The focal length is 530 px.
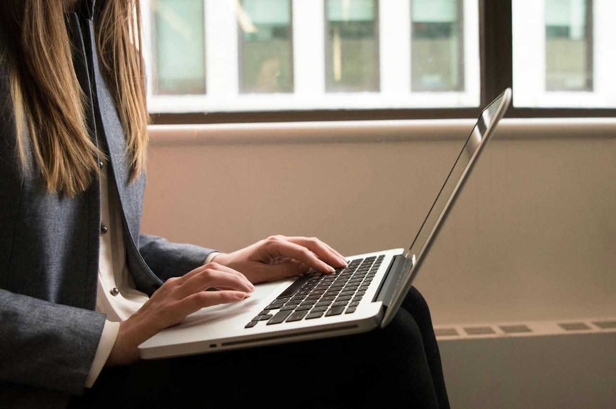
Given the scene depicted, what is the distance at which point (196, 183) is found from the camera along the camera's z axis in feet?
4.35

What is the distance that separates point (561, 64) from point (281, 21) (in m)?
0.81

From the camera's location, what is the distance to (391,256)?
91cm

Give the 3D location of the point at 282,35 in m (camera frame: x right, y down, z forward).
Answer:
(-0.07, -0.47, 1.46)

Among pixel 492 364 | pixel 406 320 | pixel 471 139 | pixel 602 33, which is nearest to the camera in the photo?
pixel 406 320

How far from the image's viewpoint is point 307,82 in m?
1.46

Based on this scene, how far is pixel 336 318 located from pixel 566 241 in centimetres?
111

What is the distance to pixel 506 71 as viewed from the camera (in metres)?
1.45

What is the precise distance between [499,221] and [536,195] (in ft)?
0.39

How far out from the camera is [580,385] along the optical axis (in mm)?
1275

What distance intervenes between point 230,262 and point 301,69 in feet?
2.51

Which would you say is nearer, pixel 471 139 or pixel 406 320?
pixel 406 320

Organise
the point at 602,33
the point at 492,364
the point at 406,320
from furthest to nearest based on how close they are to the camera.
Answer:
the point at 602,33 → the point at 492,364 → the point at 406,320

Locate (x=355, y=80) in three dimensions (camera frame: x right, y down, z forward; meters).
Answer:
(0.13, -0.35, 1.48)

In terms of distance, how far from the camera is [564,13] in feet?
4.90

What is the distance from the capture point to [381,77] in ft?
4.86

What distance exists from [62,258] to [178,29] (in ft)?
3.14

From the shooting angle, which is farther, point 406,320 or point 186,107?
point 186,107

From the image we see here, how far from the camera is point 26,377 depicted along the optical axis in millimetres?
541

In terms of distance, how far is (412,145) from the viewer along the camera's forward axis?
136 centimetres

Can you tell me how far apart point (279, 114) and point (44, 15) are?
0.76m

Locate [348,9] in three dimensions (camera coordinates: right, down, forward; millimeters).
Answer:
(113, -543, 1465)

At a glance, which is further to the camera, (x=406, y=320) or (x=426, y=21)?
(x=426, y=21)
